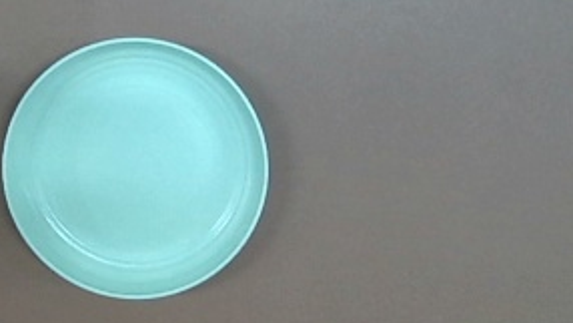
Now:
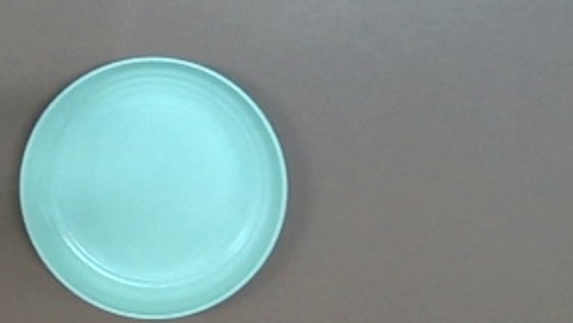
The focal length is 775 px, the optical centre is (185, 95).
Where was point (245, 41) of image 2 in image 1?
[224, 20]
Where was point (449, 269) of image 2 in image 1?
[434, 245]
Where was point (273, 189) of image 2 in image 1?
[255, 167]
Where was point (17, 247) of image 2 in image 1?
[1, 231]
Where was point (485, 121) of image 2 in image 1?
[467, 95]
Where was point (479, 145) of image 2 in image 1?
[462, 119]
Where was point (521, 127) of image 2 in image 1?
[504, 100]
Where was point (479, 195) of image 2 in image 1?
[463, 170]
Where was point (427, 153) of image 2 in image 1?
[410, 128]
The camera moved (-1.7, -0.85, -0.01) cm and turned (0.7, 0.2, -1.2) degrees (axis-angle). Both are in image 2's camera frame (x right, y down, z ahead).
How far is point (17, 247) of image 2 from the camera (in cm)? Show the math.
Same point in image 1: (1, 231)
Lens distortion: small
Without the rotation = (1, 231) rotated by (-0.7, -0.2, 1.2) degrees = (-5, 237)
Disparity in x = -5 - 17 = -22 px
Pixels from centre = -5 - 185 = -190 px
Depth = (focal length * move right - pixels from centre * move ahead) / disparity = (775 * (-1.7) - (-190) * (-0.01)) / (-22) = (-1317.5 - 1.9) / (-22) = -1319.4 / (-22) = 60.0 cm
